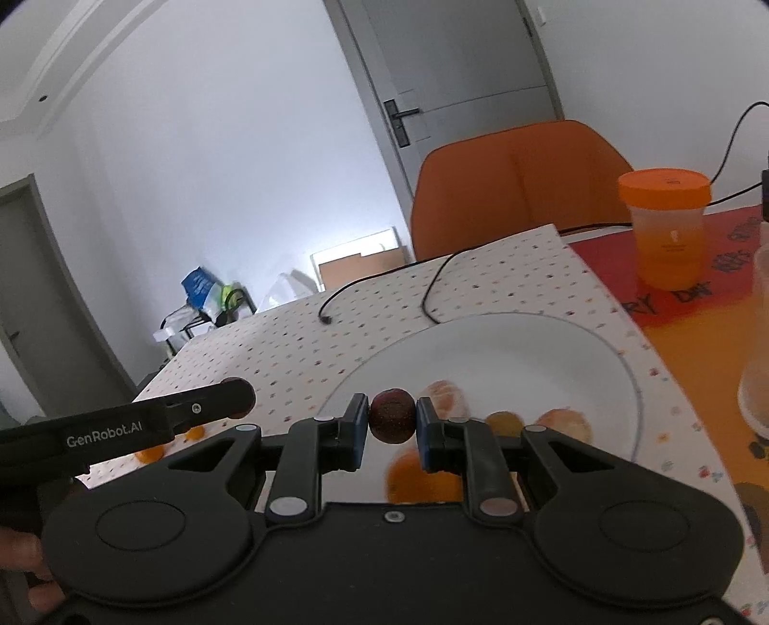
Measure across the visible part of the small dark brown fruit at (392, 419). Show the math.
Real size: about 2.0 cm
Edges: (392, 389), (392, 443)
Apparent size = 443 - 389 = 54 px
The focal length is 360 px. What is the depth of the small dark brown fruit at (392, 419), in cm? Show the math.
Distance = focal length * real size / apparent size = 360 * 2.0 / 54 = 13.3 cm
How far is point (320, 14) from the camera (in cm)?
121.6
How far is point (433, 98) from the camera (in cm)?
139.2
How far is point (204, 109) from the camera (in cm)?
147.6
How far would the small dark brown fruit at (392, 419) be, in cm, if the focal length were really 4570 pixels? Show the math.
Distance = focal length * real size / apparent size = 4570 * 2.0 / 54 = 169.3 cm
